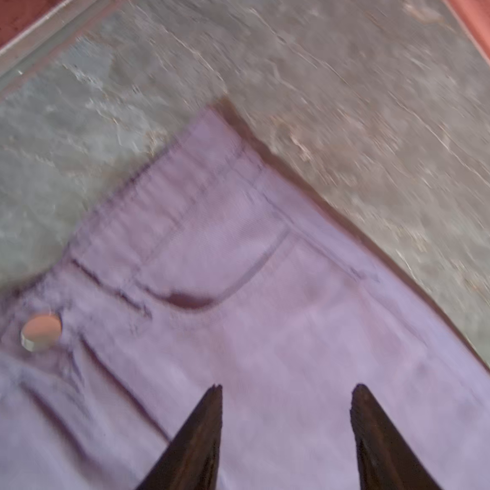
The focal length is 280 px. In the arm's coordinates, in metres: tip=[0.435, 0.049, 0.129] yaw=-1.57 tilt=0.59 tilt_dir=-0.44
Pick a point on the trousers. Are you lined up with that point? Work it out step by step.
Trousers: pixel (279, 322)
Where the gripper would land: (244, 323)
Gap right in the image ≈ 0.026 m
Gap up in the image ≈ -0.001 m
Image right, in the arm's axes = (cos(yaw), sin(yaw)) = (cos(-1.57), sin(-1.57)) = (0.001, -1.000)
Image up, in the arm's axes = (-sin(yaw), cos(yaw)) = (1.000, 0.001)
Move = gap right × image right + gap up × image up = 0.026 × (0.001, -1.000) + (-0.001) × (1.000, 0.001) = (-0.001, -0.026) m
New position = tip + move = (0.435, 0.049) + (-0.001, -0.026) = (0.434, 0.023) m
Length of the move = √((-0.001)² + (-0.026)²) = 0.026 m
Lined up (within 0.02 m)? 0.026 ≥ 0.02, so no
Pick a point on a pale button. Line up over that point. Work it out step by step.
Pale button: pixel (40, 331)
Where the gripper would land: (244, 323)
Gap right in the image ≈ -0.125 m
Gap up in the image ≈ 0.003 m
Image right, in the arm's axes = (cos(yaw), sin(yaw)) = (cos(-1.57), sin(-1.57)) = (0.001, -1.000)
Image up, in the arm's axes = (-sin(yaw), cos(yaw)) = (1.000, 0.001)
Move = gap right × image right + gap up × image up = -0.125 × (0.001, -1.000) + 0.003 × (1.000, 0.001) = (0.003, 0.125) m
New position = tip + move = (0.435, 0.049) + (0.003, 0.125) = (0.438, 0.174) m
Length of the move = √(0.003² + 0.125²) = 0.125 m
Lined up to begin with (within 0.02 m)? 0.125 ≥ 0.02, so no
